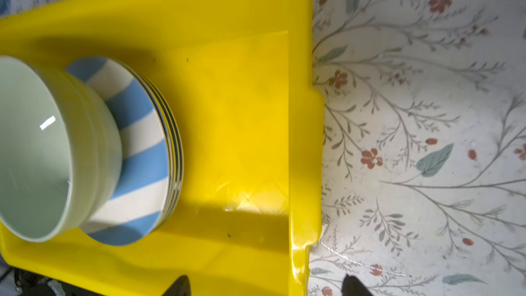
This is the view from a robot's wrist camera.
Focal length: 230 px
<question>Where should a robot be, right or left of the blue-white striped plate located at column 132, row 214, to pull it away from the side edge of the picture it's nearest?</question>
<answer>right</answer>
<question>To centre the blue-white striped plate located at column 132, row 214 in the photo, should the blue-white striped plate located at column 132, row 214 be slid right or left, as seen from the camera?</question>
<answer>right</answer>
